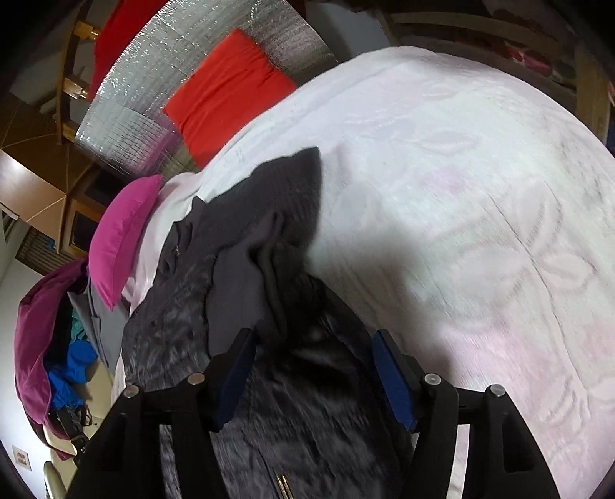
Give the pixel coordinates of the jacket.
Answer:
(246,268)

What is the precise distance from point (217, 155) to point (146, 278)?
1.362 feet

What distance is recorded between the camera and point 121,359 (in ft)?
1.846

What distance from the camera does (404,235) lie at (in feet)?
0.543

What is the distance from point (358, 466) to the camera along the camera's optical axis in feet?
0.304

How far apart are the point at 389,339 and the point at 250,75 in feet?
2.487

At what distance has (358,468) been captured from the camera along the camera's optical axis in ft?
0.303

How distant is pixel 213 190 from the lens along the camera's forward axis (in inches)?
17.43

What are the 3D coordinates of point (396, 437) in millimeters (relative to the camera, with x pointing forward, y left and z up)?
(96, -45, -89)

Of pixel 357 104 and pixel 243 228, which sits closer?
pixel 243 228

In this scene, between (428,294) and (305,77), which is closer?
(428,294)

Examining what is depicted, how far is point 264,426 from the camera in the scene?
0.144 metres

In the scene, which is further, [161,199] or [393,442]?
[161,199]

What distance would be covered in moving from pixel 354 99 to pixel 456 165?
213mm

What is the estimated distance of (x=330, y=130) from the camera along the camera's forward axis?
277 millimetres

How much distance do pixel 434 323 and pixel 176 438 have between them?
143 millimetres

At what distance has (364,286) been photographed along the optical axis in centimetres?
17.0

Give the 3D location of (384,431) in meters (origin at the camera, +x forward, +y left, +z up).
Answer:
(0.098, -0.038, -0.084)
